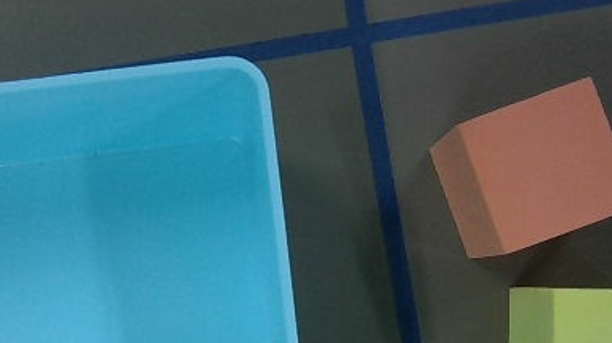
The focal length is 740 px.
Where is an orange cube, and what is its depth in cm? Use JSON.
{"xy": [532, 170], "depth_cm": 32.6}
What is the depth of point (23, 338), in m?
0.38
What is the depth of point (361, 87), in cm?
38.4
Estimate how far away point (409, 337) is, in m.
0.38
